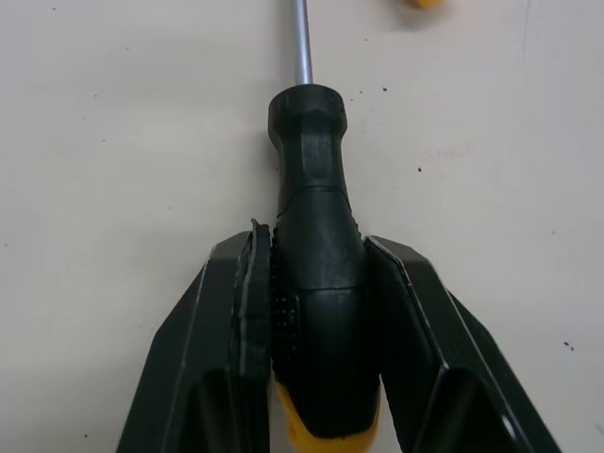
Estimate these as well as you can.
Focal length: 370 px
Prompt: Camera-to-screwdriver at <316, 236> range?
1) 8.1cm
2) 14.8cm
3) 26.8cm
4) 4.5cm
Response: 1

Prompt: Estimate the distance from the camera to point <396, 280>.
1) 1.2cm
2) 2.2cm
3) 7.0cm
4) 3.9cm
Response: 3

Prompt: Could you estimate how far point <341, 286> is from the camera?
1) 4.7cm
2) 12.0cm
3) 7.5cm
Response: 3

